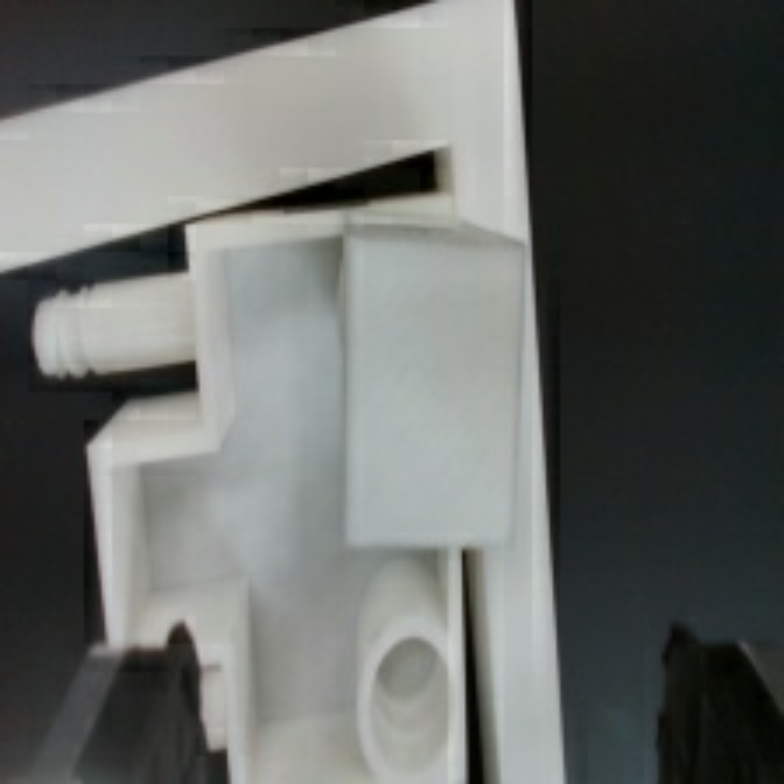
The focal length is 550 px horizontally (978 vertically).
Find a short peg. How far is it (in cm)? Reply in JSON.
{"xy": [78, 337], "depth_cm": 16.0}
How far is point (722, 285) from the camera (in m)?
0.190
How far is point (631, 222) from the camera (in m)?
0.185
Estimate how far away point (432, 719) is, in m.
0.179
